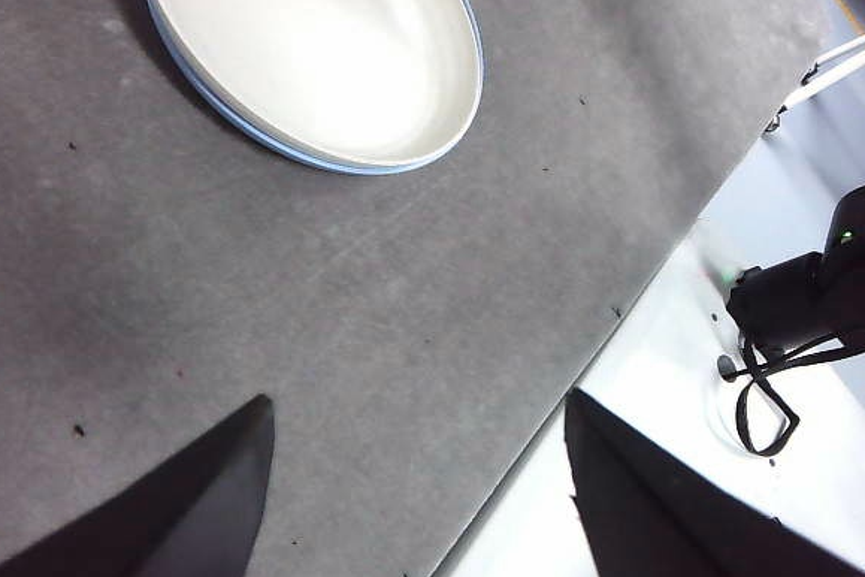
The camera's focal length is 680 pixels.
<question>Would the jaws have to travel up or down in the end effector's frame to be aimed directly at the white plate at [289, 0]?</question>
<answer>up</answer>
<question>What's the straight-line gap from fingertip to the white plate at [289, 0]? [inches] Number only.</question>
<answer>12.7</answer>
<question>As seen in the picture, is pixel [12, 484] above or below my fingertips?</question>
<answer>below</answer>
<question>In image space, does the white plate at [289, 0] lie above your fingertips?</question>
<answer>yes</answer>
